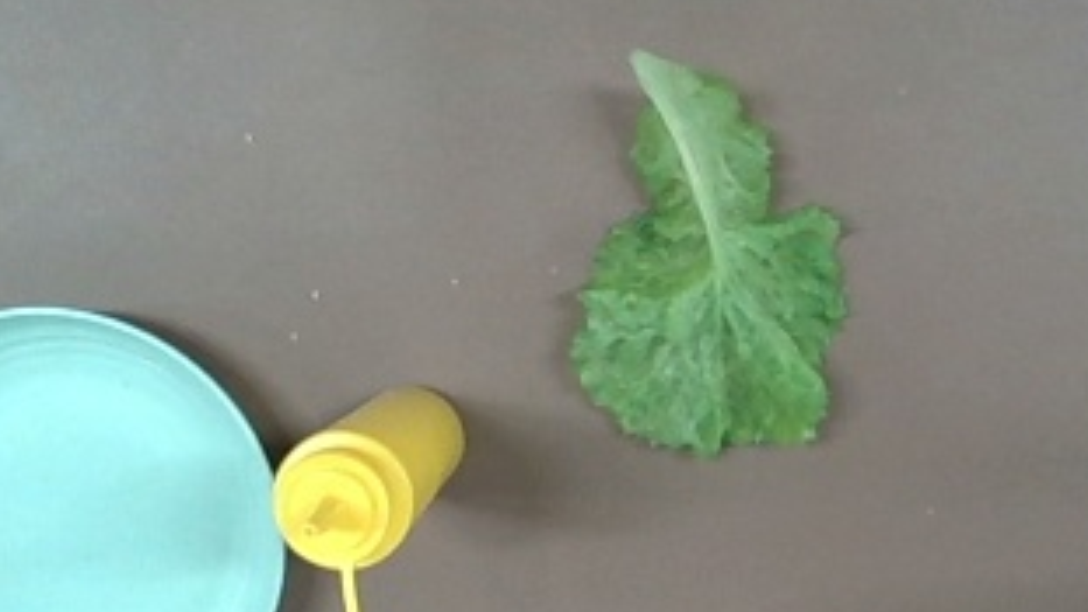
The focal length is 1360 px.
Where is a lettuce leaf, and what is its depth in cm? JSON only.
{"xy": [711, 302], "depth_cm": 56.8}
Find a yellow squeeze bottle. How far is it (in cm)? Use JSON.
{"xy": [362, 480], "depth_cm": 44.0}
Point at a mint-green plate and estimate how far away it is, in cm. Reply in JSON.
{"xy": [57, 550], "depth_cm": 59.6}
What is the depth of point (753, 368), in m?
0.58
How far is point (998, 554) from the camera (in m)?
0.60
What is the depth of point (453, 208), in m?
0.58
